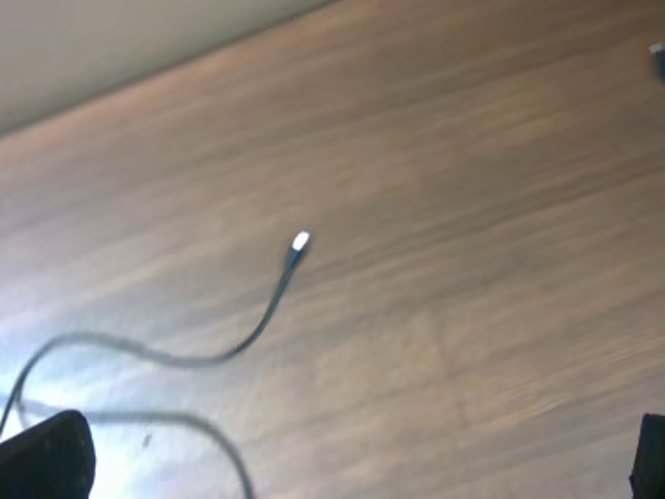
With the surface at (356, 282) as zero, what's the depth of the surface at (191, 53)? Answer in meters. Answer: 0.079 meters
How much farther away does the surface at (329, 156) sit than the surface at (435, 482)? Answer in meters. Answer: 0.073 meters
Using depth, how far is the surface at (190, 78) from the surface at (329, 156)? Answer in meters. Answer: 0.153 meters
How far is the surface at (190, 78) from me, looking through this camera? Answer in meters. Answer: 0.524 meters
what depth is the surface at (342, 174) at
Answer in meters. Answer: 0.477 meters
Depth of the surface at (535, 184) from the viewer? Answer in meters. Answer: 0.447 meters
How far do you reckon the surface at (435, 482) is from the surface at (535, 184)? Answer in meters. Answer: 0.238 meters
